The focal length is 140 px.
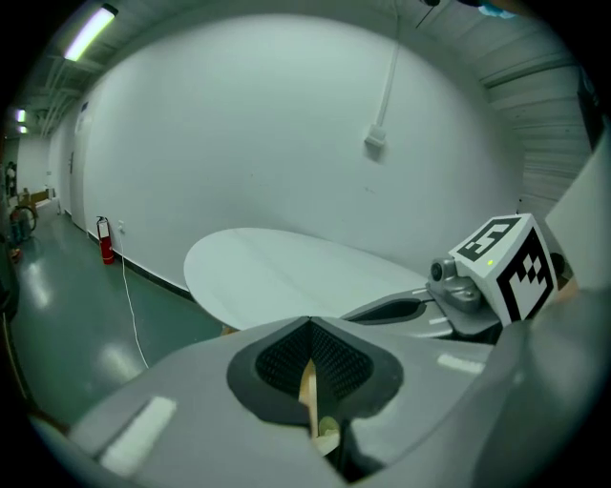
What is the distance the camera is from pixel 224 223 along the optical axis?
0.715 metres

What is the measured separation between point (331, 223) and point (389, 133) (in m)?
0.558

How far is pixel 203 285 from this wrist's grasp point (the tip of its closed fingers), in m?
0.232

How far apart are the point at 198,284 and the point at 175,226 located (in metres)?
0.816

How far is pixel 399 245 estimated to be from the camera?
2.525 feet

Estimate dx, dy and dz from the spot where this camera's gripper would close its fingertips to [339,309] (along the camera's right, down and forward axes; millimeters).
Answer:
(60, 82, 176)

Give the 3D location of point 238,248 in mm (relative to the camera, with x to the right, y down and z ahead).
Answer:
(-201, 8, 395)

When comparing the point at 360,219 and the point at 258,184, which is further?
the point at 360,219

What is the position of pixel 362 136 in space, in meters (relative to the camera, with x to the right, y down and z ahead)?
(0.264, -0.526, 0.572)

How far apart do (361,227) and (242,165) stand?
2.242 ft

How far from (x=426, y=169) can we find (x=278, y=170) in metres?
0.804

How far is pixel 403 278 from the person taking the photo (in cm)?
56.1

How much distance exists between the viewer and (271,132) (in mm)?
567

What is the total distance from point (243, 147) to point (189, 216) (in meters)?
0.503

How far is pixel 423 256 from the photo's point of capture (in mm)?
801

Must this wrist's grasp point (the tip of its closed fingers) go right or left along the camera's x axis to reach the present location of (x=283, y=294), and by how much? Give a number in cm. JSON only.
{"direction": "left", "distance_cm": 5.8}

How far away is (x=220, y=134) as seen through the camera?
1.820ft

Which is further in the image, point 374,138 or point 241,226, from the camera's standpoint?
point 241,226

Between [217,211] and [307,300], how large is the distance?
0.700 m

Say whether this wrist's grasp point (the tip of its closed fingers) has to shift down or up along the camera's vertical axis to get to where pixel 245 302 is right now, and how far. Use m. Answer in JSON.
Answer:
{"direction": "down", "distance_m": 0.047}

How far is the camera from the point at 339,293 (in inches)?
13.45

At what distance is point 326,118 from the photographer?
0.544 m

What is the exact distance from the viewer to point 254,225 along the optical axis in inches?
28.35

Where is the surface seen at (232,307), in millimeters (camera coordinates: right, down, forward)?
(-123, 102, 211)
